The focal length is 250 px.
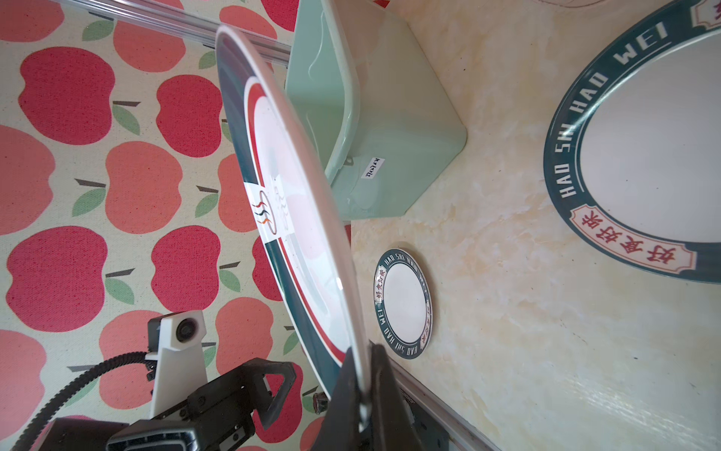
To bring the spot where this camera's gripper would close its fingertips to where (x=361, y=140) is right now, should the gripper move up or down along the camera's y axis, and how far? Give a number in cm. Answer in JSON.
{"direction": "up", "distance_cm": 12.7}

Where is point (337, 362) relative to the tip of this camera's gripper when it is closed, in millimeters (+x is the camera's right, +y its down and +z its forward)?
(-13, 23, 40)

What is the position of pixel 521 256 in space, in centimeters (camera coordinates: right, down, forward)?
(17.7, 4.4, 28.4)

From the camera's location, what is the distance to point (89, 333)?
0.499 m

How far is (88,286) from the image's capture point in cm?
50.0

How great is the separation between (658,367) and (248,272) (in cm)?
68.6

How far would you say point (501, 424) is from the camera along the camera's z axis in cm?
30.3

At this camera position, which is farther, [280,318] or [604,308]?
[280,318]

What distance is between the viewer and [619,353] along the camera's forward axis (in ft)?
0.693

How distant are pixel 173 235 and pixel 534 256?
0.686 meters

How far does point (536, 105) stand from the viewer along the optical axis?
272 millimetres

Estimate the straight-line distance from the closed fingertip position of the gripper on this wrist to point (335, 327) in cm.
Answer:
3.6

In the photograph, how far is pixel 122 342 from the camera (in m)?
0.520

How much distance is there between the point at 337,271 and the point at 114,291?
0.692 meters

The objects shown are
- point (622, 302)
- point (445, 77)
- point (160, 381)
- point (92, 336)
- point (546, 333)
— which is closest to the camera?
point (622, 302)

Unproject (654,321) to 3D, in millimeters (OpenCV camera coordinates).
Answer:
(224, 77, 194)

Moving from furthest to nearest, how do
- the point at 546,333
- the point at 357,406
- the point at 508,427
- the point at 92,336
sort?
the point at 92,336 → the point at 508,427 → the point at 546,333 → the point at 357,406

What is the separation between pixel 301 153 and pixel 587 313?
29.2 cm

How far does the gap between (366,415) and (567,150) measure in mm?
277

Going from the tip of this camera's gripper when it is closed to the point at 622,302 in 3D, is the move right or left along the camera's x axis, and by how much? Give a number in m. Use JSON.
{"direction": "right", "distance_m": 0.217}

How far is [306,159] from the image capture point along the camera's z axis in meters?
0.070

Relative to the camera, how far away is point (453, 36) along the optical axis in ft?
1.250

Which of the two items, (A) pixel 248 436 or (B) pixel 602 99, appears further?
(A) pixel 248 436

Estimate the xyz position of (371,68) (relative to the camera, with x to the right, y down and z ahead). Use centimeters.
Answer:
(0.8, -16.6, 30.3)

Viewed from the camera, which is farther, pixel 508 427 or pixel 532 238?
pixel 508 427

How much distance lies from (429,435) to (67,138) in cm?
84.3

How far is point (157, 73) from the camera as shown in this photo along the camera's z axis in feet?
1.882
